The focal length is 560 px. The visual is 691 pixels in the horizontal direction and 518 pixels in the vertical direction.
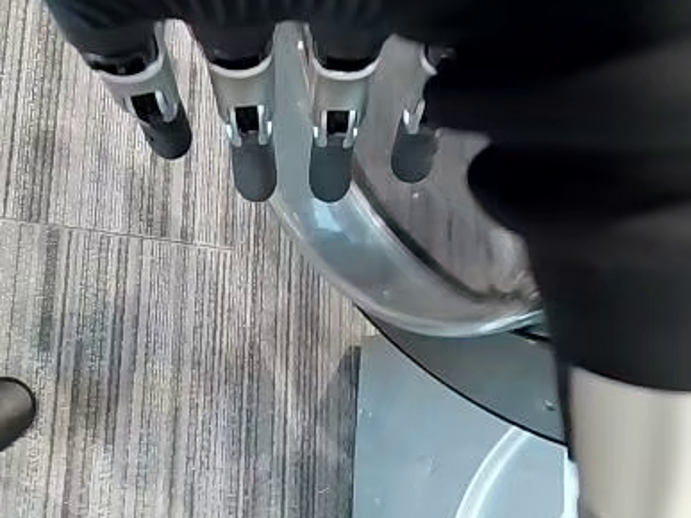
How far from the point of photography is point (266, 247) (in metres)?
0.628

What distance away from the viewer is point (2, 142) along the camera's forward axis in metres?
0.538

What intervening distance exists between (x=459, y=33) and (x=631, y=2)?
1.8 centimetres

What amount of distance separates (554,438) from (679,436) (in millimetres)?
285

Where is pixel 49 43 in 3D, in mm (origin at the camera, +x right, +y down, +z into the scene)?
(-299, -216, 574)

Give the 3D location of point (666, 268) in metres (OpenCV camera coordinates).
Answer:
(0.036, 0.001, 0.065)

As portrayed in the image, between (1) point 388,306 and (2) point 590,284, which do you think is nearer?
(2) point 590,284

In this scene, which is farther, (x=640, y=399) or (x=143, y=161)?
(x=143, y=161)

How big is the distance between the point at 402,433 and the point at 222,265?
0.260m

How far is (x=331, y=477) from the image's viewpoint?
60.4 cm

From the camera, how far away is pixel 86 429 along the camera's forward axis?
516 mm

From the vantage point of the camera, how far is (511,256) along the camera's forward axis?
28.2 cm

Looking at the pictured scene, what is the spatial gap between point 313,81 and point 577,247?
9.3 cm

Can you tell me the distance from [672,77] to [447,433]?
0.441 metres

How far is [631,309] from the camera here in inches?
2.75

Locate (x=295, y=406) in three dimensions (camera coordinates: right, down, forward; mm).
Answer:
(-55, 164, 604)

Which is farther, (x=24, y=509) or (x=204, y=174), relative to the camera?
(x=204, y=174)

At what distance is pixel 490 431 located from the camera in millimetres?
421

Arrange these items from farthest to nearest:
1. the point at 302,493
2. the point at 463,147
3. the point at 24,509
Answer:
1. the point at 302,493
2. the point at 24,509
3. the point at 463,147

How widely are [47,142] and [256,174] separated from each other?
47.1 cm

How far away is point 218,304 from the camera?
0.592m

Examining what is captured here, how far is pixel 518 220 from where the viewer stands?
2.99 inches

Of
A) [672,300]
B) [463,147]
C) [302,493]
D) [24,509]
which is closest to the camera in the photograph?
[672,300]
